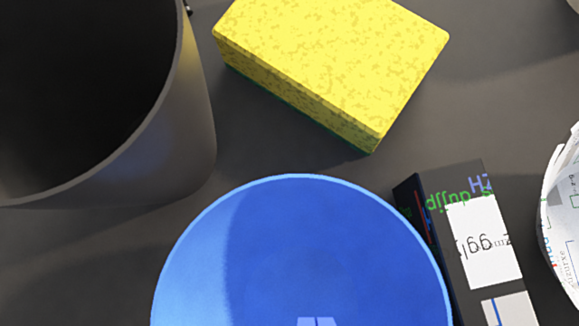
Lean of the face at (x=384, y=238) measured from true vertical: 24°
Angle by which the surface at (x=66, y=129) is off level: 81°
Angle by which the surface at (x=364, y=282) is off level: 45°
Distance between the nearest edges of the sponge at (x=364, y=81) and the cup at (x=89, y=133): 2.5 centimeters
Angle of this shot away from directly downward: 13°
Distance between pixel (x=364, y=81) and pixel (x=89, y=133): 13.0 centimeters
